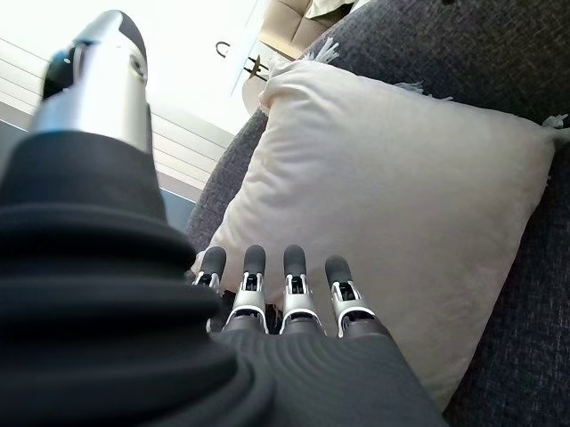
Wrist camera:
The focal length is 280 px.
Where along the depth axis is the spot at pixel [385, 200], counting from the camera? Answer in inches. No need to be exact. The depth is 12 in.
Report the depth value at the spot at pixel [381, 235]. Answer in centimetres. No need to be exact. 31 cm, roughly.
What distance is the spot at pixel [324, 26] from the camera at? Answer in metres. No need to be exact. Roughly 1.76 m.
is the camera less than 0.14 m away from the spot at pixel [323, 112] No
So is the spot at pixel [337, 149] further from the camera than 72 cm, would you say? No
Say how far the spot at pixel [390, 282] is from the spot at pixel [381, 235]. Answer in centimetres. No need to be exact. Roughly 5 cm in a straight line.
